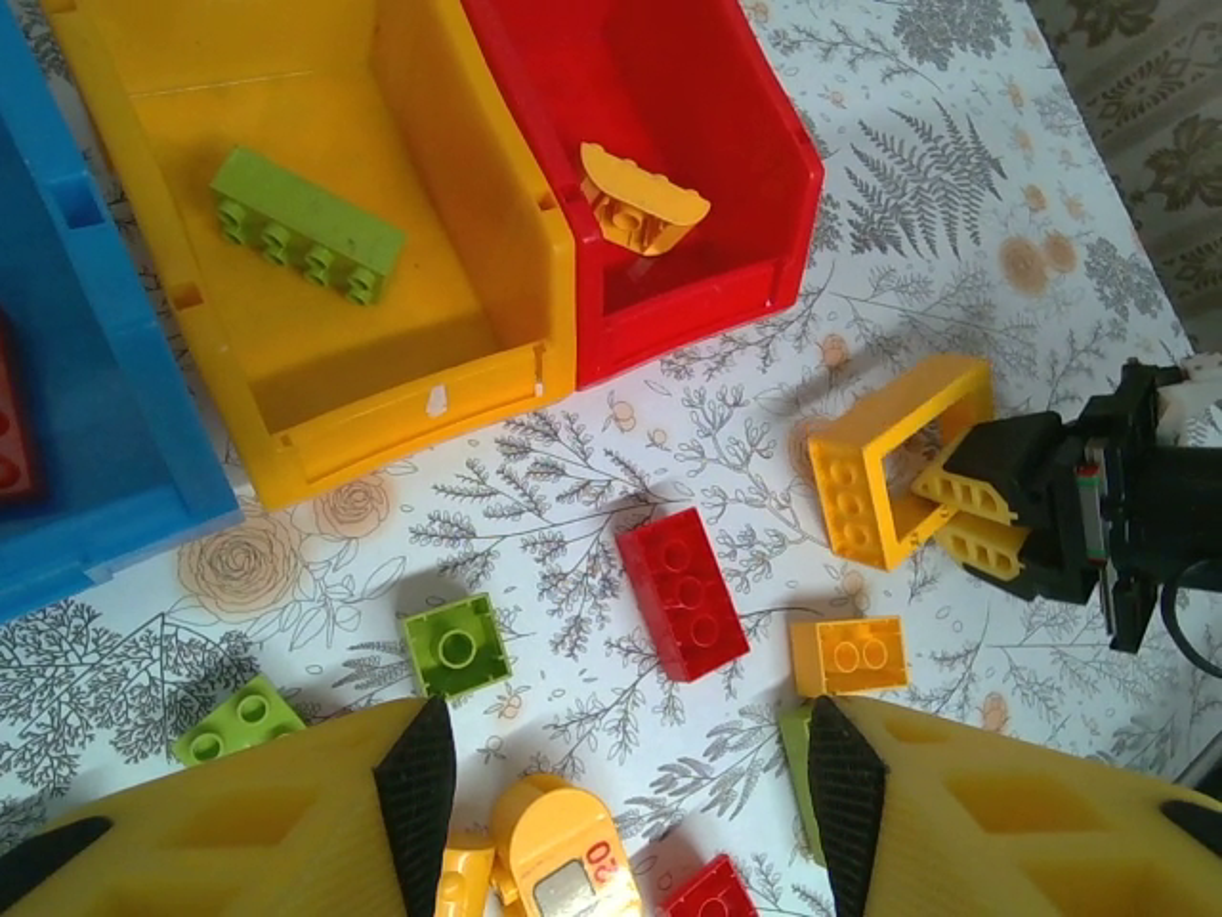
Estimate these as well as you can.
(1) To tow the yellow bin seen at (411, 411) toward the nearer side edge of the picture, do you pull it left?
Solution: yes
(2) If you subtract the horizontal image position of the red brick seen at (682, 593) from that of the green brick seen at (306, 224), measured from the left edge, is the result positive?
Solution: no
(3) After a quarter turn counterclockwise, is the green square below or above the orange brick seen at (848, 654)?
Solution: below
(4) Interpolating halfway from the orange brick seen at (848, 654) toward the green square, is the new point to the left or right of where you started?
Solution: left
